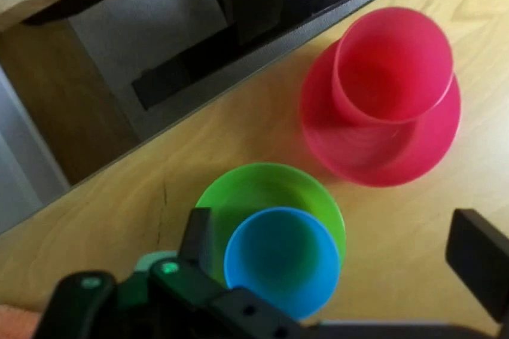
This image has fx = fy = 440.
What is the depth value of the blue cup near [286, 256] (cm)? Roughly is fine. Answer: 36
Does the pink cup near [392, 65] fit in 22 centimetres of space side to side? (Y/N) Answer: Y
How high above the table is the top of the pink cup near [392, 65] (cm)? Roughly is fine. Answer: 6
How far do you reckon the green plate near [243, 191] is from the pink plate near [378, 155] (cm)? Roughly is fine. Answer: 12
